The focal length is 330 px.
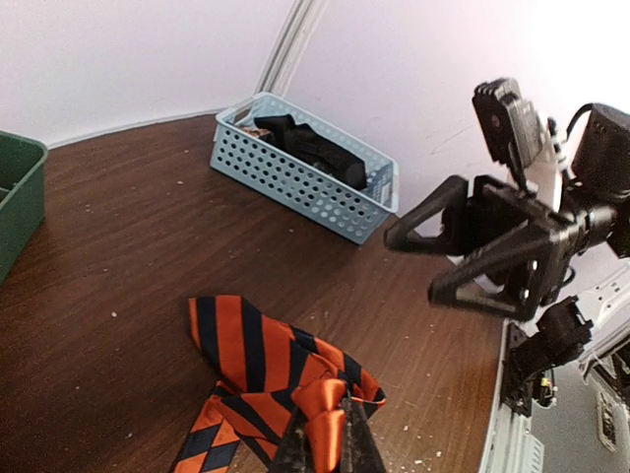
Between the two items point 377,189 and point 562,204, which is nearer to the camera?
point 562,204

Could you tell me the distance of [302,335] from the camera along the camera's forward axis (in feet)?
1.006

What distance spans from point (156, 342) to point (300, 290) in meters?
0.182

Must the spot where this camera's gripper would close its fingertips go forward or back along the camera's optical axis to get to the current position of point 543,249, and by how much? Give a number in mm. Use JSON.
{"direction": "forward", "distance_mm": 65}

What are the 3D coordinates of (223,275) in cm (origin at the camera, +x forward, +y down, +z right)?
(35.6, 3.3, -11.2)

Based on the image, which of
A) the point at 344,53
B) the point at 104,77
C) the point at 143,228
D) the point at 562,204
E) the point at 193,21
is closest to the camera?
the point at 562,204

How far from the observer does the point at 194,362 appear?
0.891ft

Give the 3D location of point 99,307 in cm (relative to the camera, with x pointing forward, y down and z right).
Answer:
(25.7, 5.8, -21.0)

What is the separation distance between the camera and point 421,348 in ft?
1.357

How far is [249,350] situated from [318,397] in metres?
0.217

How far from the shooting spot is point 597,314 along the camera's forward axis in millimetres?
355

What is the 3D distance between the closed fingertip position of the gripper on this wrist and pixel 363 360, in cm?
28.1

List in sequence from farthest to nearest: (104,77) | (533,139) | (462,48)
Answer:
(462,48)
(104,77)
(533,139)

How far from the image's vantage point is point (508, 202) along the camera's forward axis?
0.638ft

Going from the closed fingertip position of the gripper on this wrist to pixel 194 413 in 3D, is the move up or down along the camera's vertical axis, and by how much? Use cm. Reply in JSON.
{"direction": "down", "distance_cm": 8.7}

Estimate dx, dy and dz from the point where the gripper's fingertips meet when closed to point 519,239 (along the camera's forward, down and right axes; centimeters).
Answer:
(7.1, -5.6, 10.9)

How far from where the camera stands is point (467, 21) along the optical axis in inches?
19.13

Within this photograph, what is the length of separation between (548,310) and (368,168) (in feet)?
1.367

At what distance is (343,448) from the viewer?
6.7 centimetres

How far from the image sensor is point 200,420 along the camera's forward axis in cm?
23.6

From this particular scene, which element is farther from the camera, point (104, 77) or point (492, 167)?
point (492, 167)

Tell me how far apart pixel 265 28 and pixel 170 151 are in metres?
0.357

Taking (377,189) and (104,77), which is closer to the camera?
(104,77)

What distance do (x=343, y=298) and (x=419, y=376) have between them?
14.0 cm

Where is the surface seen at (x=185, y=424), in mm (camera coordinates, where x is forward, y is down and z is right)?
(229, 146, -114)

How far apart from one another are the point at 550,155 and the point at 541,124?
2.0 centimetres

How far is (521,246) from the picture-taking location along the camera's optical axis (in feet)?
0.529
